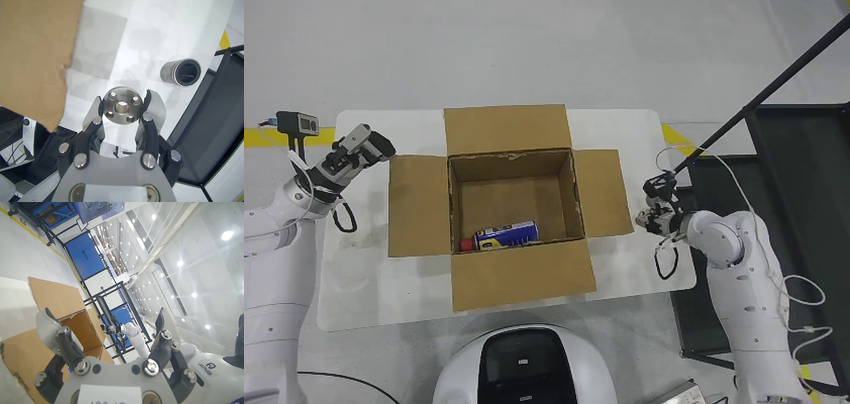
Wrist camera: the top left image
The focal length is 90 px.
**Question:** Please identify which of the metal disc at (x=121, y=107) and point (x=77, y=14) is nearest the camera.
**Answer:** The metal disc at (x=121, y=107).

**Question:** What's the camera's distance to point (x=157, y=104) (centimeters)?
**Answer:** 9.6cm.

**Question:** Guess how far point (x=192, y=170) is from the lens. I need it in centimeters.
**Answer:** 53.8cm.

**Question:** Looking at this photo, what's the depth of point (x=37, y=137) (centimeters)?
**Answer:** 63.5cm.

